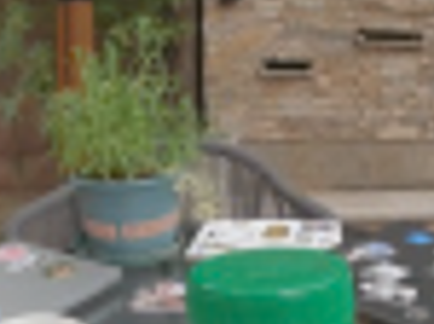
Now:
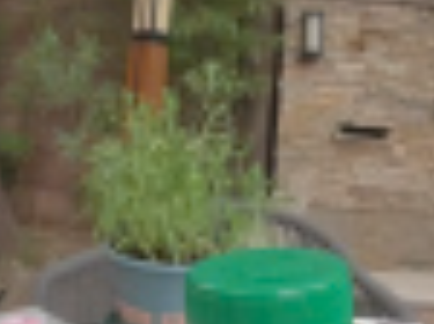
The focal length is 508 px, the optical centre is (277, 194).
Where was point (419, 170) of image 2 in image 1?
[344, 99]
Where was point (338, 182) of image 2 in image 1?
[267, 117]
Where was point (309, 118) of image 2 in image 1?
[233, 57]
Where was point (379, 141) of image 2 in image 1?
[303, 74]
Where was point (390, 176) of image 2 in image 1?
[317, 106]
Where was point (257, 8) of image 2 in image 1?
out of view
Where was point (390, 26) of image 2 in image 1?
out of view
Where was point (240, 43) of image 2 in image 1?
out of view
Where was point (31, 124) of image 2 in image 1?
out of view
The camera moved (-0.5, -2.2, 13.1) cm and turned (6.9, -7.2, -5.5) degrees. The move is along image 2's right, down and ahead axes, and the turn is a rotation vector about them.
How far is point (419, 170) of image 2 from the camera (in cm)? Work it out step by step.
In image 1: (344, 99)
Lens distortion: small
Without the rotation = (344, 99) rotated by (-6.9, 7.2, 5.5) degrees = (415, 170)
Disparity in x = 415 - 419 = -4 px, too small to triangulate
Depth: about 330.5 cm
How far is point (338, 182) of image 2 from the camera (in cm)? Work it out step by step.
In image 1: (267, 117)
Lens distortion: small
Without the rotation = (267, 117) rotated by (-6.9, 7.2, 5.5) degrees = (335, 181)
Disparity in x = 335 - 338 = -3 px, too small to triangulate
Depth: about 336.9 cm
